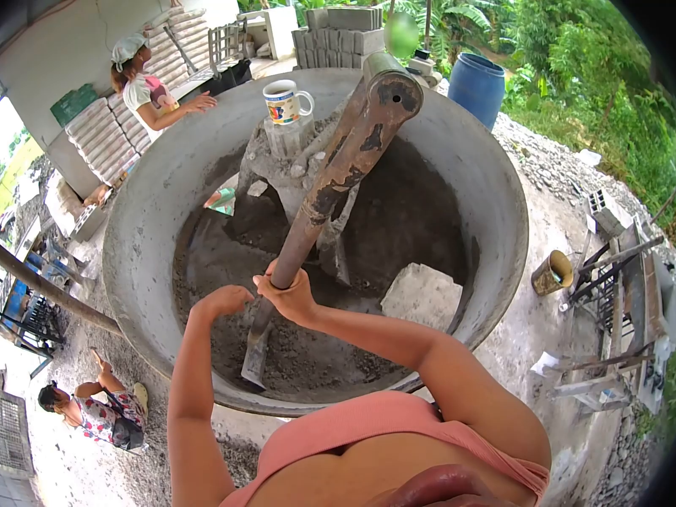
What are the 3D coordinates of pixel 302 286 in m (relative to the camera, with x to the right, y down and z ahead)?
(-0.057, 0.052, 0.410)

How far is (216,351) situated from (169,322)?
8.42 inches

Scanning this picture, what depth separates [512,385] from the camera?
3.876 ft

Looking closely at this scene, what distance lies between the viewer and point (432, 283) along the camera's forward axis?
152.8 cm

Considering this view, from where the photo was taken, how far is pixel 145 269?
784 millimetres

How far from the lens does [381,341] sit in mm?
405

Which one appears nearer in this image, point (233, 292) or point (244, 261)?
point (233, 292)

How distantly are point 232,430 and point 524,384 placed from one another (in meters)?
1.797

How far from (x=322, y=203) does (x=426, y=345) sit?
11.09 inches

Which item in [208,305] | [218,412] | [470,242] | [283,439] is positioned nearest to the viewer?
[283,439]

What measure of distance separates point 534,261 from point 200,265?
2.227m

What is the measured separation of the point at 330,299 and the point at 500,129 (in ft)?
9.889

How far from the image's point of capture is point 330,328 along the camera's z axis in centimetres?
41.3

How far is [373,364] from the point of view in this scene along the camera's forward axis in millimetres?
834

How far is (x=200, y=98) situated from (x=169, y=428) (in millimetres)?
1167

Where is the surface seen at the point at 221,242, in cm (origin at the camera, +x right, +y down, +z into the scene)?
(-53.3, -5.7, 110.7)

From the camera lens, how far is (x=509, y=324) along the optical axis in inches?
54.29

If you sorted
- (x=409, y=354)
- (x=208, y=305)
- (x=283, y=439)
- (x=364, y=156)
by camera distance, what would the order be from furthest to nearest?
(x=208, y=305) → (x=409, y=354) → (x=283, y=439) → (x=364, y=156)

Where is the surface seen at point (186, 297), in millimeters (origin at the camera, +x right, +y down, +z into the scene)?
(-659, 185, 982)

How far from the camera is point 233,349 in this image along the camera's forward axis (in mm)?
880

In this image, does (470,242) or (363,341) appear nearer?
(363,341)

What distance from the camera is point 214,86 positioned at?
1.676 meters

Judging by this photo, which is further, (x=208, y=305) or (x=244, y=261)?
(x=244, y=261)
